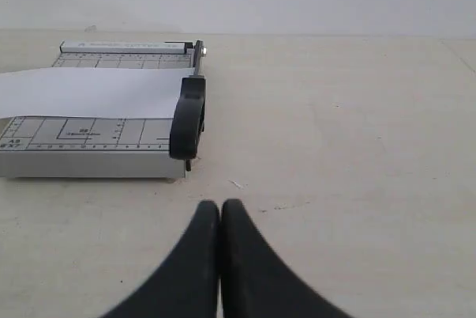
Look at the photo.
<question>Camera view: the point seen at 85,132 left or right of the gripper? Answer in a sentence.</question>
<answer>To line up with the point seen at 85,132, the gripper must shift left.</answer>
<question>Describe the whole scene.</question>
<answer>A paper cutter with a black handle sits on a pale tabletop at the upper left, with a white sheet of paper lying across it. The dark fingers of a gripper reach in from the bottom of the view. The rest of the table is mostly bare.</answer>
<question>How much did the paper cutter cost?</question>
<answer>The photo doesn't show what the paper cutter cost, so I can't tell.</answer>
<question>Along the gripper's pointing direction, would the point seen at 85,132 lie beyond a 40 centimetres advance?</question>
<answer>no</answer>
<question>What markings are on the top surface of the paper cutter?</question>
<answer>Dark grid lines</answer>
